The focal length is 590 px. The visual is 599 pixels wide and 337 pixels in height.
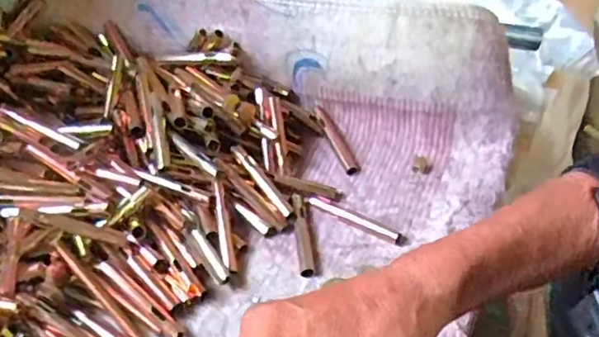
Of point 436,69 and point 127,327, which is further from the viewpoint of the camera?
point 436,69

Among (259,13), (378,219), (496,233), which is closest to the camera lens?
(496,233)

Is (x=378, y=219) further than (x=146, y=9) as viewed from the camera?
No

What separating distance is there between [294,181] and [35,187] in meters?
0.217

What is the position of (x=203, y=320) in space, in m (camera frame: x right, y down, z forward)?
(-0.073, 0.115, 0.445)

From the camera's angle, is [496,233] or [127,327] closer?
[496,233]

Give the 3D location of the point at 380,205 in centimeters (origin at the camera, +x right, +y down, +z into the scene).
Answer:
(7.1, 3.2, 51.3)

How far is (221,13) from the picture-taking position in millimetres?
578

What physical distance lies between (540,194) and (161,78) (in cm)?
40.1

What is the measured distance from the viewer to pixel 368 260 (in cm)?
47.3

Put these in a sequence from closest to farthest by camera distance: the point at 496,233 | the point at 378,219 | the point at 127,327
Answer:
the point at 496,233
the point at 127,327
the point at 378,219

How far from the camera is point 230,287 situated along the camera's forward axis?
46.3 cm

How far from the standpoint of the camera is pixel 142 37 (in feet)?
2.028

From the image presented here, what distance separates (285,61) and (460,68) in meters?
0.164

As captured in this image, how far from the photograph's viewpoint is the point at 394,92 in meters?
0.539

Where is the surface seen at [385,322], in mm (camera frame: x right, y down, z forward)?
(40, 71, 271)

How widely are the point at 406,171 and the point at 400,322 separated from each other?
0.274 metres

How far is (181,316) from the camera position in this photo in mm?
446

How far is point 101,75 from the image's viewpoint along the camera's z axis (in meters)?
0.589

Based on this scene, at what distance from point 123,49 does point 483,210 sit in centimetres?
39.2

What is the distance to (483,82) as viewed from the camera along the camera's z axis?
1.743 feet

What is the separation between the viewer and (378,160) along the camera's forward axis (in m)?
0.551

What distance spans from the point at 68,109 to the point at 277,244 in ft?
0.831
